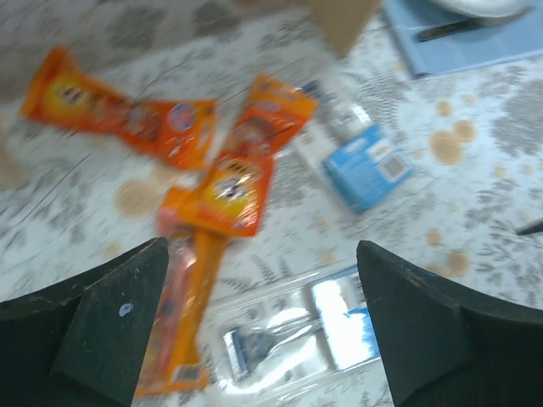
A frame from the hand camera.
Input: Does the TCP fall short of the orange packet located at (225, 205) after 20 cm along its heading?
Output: No.
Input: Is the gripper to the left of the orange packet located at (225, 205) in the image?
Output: No.
